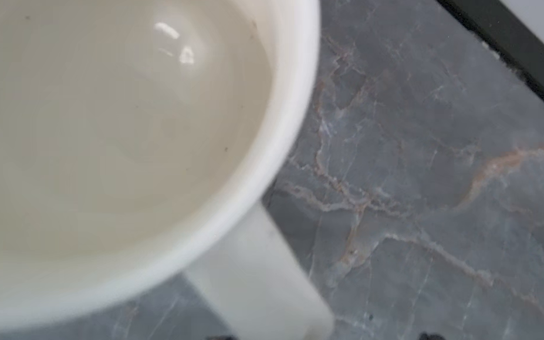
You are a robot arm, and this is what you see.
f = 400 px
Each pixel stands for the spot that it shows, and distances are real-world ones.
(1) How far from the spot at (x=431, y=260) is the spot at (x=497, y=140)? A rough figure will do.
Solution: Somewhere around 6 cm.
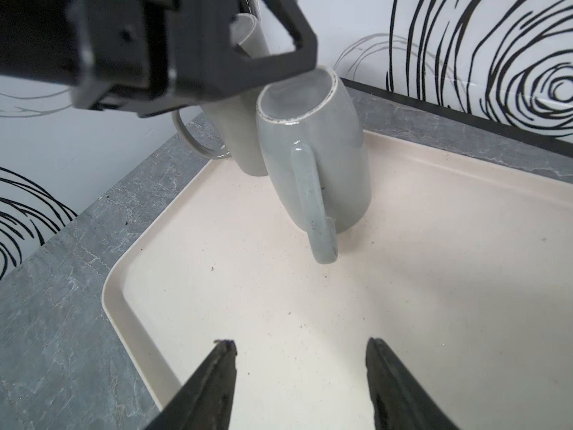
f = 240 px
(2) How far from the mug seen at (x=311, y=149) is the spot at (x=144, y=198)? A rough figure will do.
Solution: Somewhere around 27 cm.
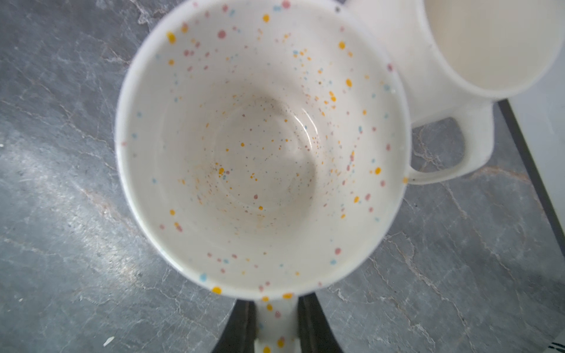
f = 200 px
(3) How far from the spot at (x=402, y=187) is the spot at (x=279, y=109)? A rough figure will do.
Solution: Somewhere around 9 cm.
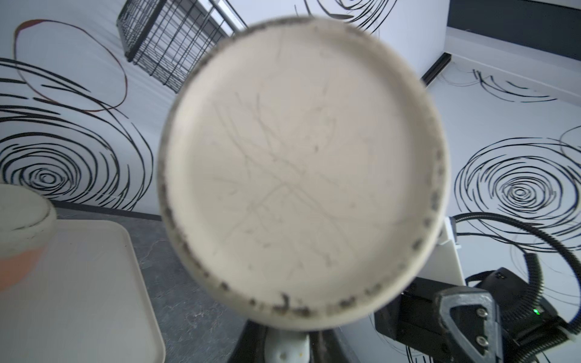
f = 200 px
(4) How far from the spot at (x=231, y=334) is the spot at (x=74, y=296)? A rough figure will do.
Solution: Somewhere around 26 cm.
